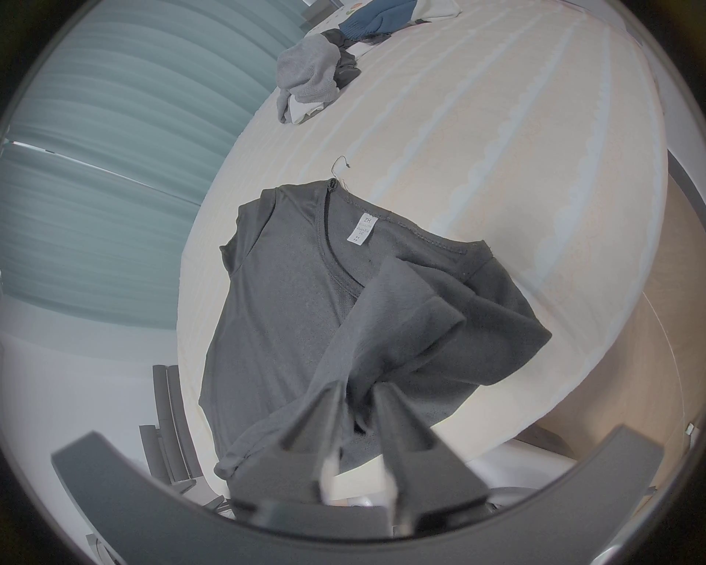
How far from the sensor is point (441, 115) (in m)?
0.153

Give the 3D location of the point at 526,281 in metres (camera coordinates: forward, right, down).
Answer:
(0.099, 0.116, -0.001)

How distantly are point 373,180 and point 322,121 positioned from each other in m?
0.227

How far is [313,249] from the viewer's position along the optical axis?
0.214 meters

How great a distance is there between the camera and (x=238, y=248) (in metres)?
0.339

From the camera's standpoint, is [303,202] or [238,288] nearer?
[303,202]

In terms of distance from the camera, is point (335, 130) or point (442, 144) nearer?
point (442, 144)

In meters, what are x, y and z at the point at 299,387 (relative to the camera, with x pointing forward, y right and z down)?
(0.187, -0.057, 0.113)

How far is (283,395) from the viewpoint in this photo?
0.198 meters

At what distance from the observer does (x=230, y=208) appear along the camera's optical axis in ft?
1.618

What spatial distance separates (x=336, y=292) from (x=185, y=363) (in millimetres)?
831

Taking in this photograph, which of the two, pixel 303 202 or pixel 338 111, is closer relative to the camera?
pixel 303 202

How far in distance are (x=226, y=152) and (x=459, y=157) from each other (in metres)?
1.579

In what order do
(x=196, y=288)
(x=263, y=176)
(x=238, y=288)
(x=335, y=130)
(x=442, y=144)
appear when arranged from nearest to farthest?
(x=442, y=144) → (x=335, y=130) → (x=238, y=288) → (x=263, y=176) → (x=196, y=288)

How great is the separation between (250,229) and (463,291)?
0.360m

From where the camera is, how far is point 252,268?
0.967 feet

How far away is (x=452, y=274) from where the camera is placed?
0.115 metres

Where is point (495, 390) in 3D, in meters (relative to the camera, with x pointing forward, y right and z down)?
(0.096, 0.093, 0.071)

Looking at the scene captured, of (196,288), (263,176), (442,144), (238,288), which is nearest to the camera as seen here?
(442,144)

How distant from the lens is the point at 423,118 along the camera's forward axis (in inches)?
6.52

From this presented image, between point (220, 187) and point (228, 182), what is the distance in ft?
0.484

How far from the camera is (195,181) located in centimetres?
103.7

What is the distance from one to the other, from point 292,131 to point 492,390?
0.548m
